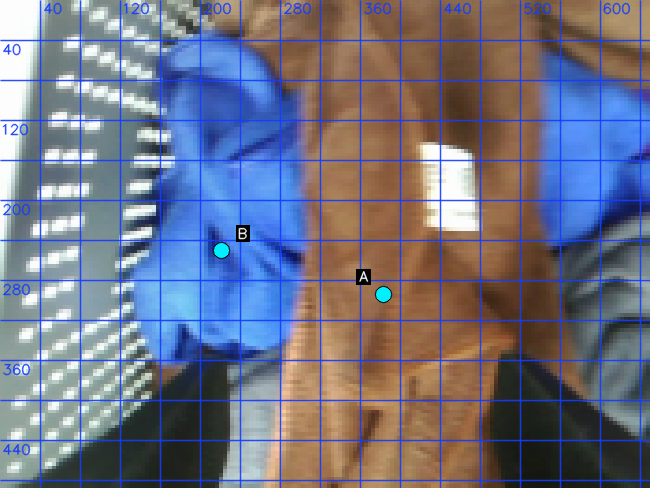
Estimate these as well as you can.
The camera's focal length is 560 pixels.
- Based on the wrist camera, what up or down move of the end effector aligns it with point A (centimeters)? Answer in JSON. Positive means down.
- {"down_cm": -0.7}
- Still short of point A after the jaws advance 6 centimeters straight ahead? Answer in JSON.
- {"value": false}
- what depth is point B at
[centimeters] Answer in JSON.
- {"value_cm": 21.7}
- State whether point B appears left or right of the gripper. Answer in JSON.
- {"value": "left"}
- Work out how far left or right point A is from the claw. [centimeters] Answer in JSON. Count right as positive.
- {"right_cm": 0.7}
